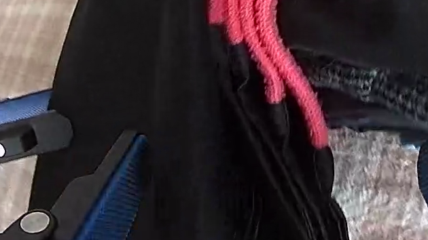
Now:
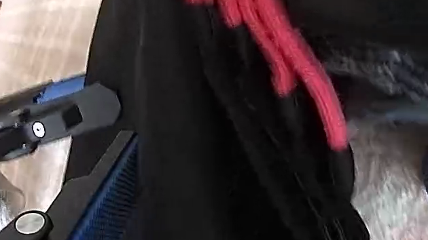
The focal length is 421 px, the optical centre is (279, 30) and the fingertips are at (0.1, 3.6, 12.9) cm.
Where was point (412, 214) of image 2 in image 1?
[372, 208]
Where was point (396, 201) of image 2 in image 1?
[358, 197]
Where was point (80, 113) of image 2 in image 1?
[36, 137]
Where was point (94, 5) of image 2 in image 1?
[60, 14]
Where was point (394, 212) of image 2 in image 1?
[356, 206]
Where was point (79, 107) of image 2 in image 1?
[35, 131]
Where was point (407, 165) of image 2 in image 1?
[367, 165]
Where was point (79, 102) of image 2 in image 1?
[35, 126]
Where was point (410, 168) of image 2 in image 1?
[370, 168]
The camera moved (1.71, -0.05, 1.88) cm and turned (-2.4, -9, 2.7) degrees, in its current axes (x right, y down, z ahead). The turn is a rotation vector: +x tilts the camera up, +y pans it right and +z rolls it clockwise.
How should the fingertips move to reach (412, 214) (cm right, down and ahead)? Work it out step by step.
Match in image 1: (372, 208)
Lens distortion: too large to triangulate
Estimated depth ≈ 11.3 cm
Right of the camera ≈ 4.0 cm
Down from the camera ≈ 5.5 cm
Offset = (right, down, depth) − fingertips = (4.0, 5.5, 11.3) − (0.1, 3.6, 12.9) = (3.9, 1.9, -1.6) cm
Would closing now pinch that exact spot? maybe
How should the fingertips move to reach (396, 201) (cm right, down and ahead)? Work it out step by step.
Match in image 1: (358, 197)
Lens distortion: large, but it has little effect on this depth
Corrected for the turn = (358, 197) rotated by (2.4, 9, -2.7) degrees = (435, 178)
Parallax in x = 435 − 396 = 39 px
Pixels from centre = 435 − 279 = 156 px
Depth = (focal length × move right − pixels from centre × move ahead) ÷ parallax = (421 × 1.71 − 156 × 1.88) ÷ 39 = (719.91 − 293.28) ÷ 39 = 426.63 ÷ 39 = 10.9 cm
Right of the camera ≈ 3.3 cm
Down from the camera ≈ 4.9 cm
Offset = (right, down, depth) − fingertips = (3.3, 4.9, 10.9) − (0.1, 3.6, 12.9) = (3.2, 1.3, -2.0) cm
Would closing now pinch that exact spot? maybe
